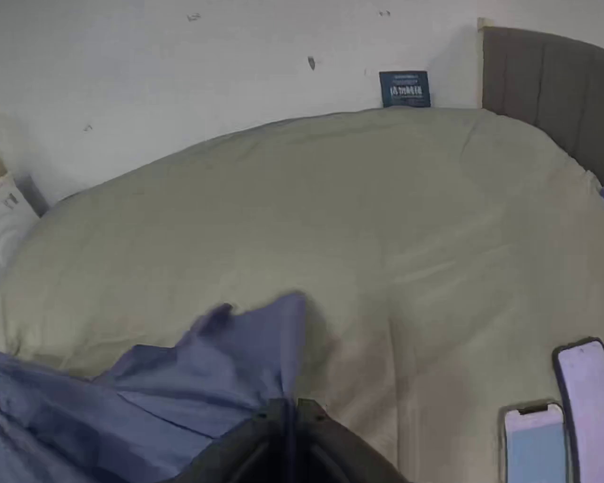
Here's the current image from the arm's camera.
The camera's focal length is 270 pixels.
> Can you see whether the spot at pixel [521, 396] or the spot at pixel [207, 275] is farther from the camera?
spot at pixel [207, 275]
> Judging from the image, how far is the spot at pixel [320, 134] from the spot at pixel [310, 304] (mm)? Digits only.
522
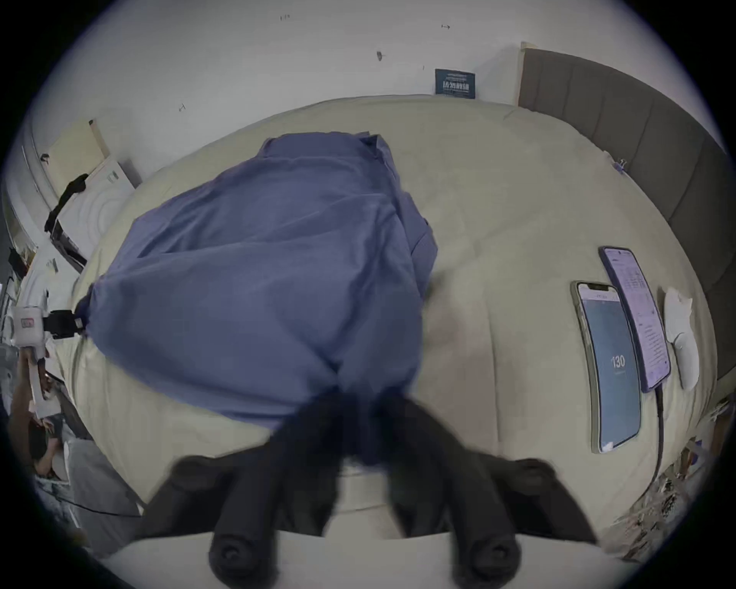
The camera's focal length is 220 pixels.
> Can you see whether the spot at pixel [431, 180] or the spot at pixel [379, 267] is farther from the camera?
spot at pixel [431, 180]
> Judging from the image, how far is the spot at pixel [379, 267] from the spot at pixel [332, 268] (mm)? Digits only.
34
